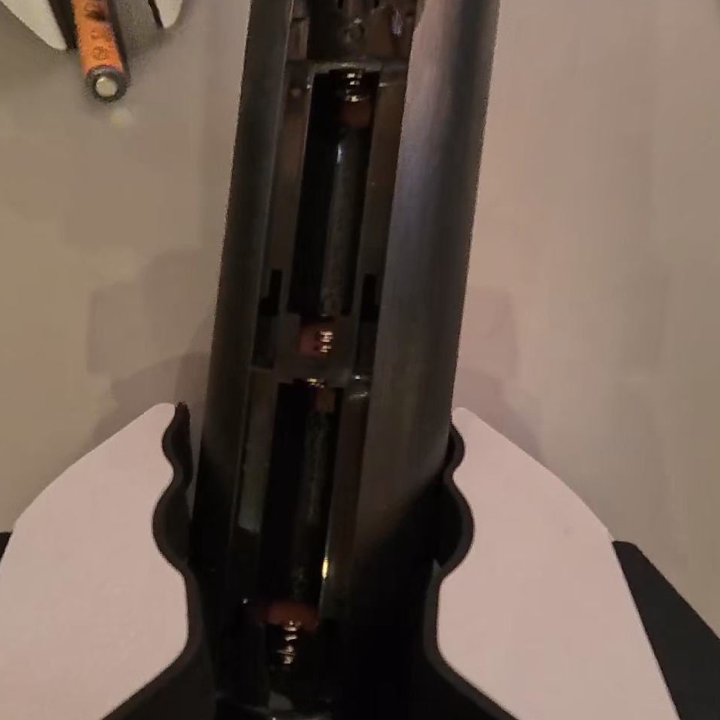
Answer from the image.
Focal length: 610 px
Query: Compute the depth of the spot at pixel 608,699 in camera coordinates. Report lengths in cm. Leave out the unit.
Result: 6.5
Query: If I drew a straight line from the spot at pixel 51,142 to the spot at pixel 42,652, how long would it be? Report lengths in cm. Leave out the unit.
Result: 14.7
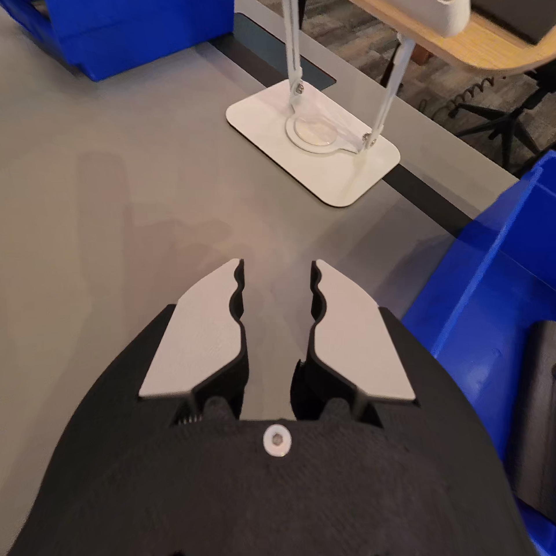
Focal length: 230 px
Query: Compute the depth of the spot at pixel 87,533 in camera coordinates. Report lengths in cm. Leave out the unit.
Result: 3.8
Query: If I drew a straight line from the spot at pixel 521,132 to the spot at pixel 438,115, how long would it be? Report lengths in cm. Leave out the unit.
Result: 51.6
